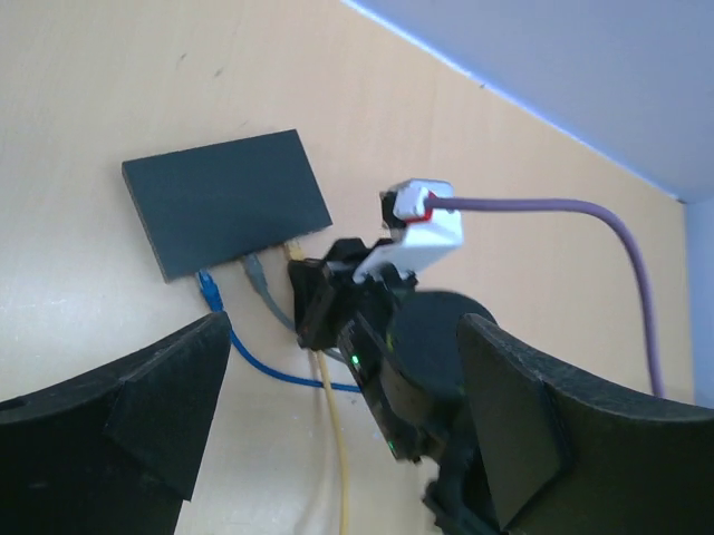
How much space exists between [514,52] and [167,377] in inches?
23.77

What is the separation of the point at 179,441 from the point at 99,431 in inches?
1.41

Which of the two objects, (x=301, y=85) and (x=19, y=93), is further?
(x=301, y=85)

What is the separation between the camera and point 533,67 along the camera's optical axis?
577mm

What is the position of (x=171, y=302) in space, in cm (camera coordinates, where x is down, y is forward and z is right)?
(2.4, 36.5, -15.8)

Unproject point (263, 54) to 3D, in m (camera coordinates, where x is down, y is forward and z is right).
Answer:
(-0.228, 0.450, -0.100)

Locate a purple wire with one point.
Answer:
(558, 206)

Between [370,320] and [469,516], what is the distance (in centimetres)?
12.6

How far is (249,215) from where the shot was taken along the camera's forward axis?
389mm

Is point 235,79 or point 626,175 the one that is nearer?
point 235,79

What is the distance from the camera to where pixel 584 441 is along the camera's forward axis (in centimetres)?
6.8

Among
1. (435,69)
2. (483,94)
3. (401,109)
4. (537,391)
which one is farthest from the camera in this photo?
(483,94)

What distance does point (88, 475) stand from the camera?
0.242ft

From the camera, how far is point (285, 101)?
45.1 centimetres

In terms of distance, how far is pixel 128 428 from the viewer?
8.7 centimetres

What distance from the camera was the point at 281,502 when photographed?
15.01 inches

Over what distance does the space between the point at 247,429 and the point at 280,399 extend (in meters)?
0.038

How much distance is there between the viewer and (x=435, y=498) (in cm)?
24.9
